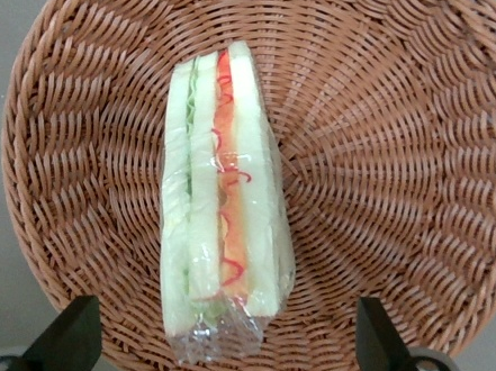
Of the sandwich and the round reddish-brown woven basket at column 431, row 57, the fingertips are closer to the sandwich.
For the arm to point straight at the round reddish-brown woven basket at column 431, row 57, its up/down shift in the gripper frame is 3.8 inches up.
